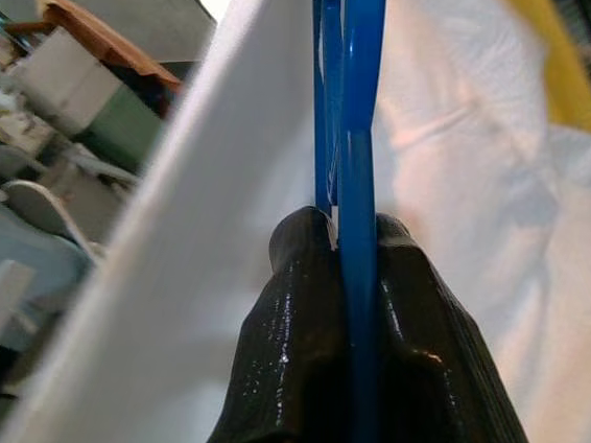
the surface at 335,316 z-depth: 2.5 inches
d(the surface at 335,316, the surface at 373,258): 0.5 inches
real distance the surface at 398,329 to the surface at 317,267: 0.6 inches
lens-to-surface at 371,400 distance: 2.6 inches
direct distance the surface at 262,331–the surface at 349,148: 1.3 inches
